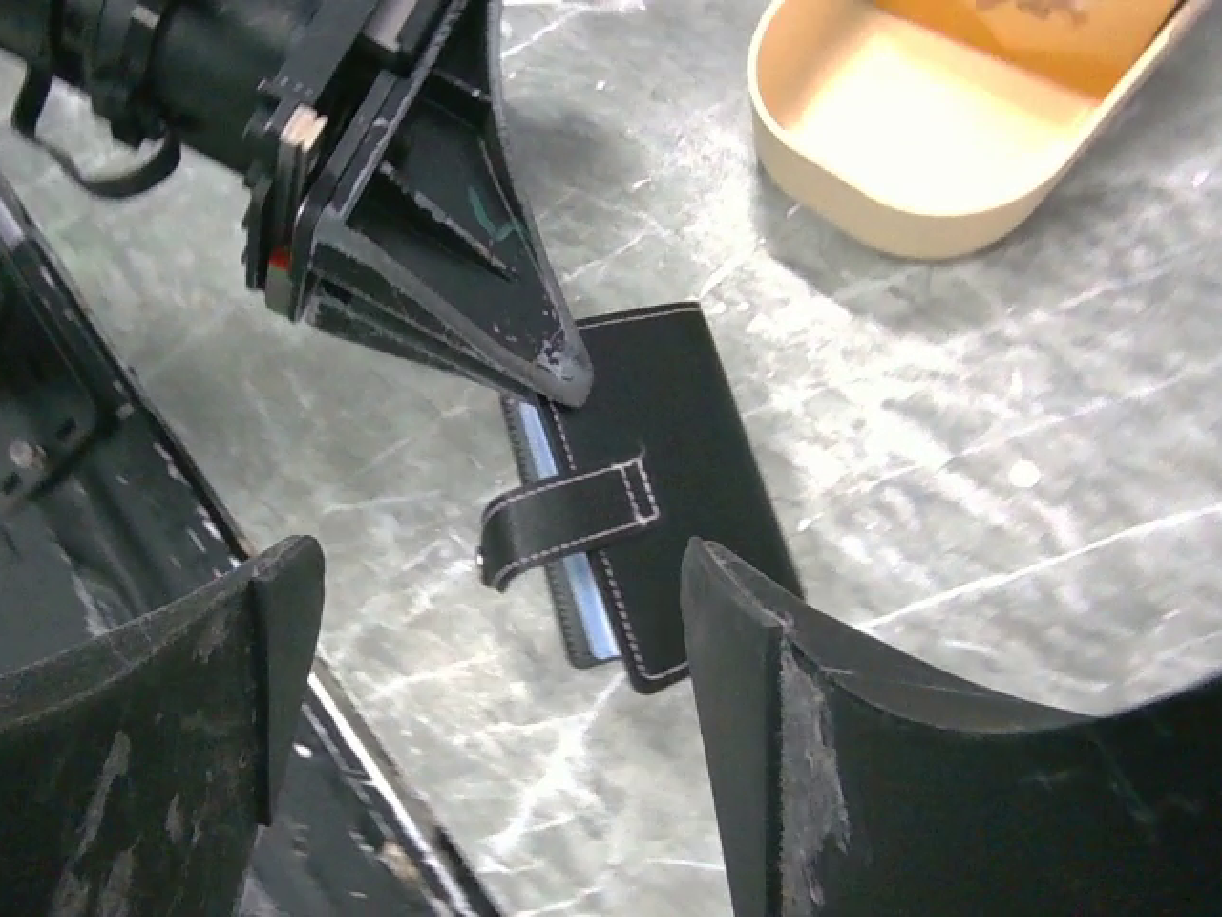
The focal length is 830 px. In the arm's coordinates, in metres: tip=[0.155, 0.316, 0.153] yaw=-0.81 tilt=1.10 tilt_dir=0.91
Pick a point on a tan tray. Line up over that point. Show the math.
Tan tray: at (919, 138)
Where the gripper would land: (593, 583)
Offset right in the picture ≈ 0.102 m
Offset up in the picture ≈ 0.154 m
Picture right, in the arm's axes = (cos(yaw), sin(yaw)) = (cos(-0.81), sin(-0.81)) = (0.689, -0.724)
Picture up, in the arm's axes = (-sin(yaw), cos(yaw)) = (0.724, 0.689)
Move = offset right × picture right + offset up × picture up = 0.102 × (0.689, -0.724) + 0.154 × (0.724, 0.689) = (0.182, 0.032) m
Target = tip + move = (0.155, 0.316) + (0.182, 0.032) = (0.337, 0.348) m
Distance to move = √(0.182² + 0.032²) = 0.185 m
Lined up before the move (within 0.02 m)? 0.185 ≥ 0.02, so no
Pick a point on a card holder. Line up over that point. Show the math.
Card holder: at (638, 472)
Where the gripper would land: (593, 583)
Offset right in the picture ≈ 0.011 m
Offset up in the picture ≈ 0.031 m
Picture right, in the arm's axes = (cos(yaw), sin(yaw)) = (cos(-0.81), sin(-0.81)) = (0.689, -0.724)
Picture up, in the arm's axes = (-sin(yaw), cos(yaw)) = (0.724, 0.689)
Move = offset right × picture right + offset up × picture up = 0.011 × (0.689, -0.724) + 0.031 × (0.724, 0.689) = (0.030, 0.013) m
Target = tip + move = (0.155, 0.316) + (0.030, 0.013) = (0.185, 0.329) m
Distance to move = √(0.030² + 0.013²) = 0.033 m
Lined up before the move (within 0.02 m)? 0.033 ≥ 0.02, so no
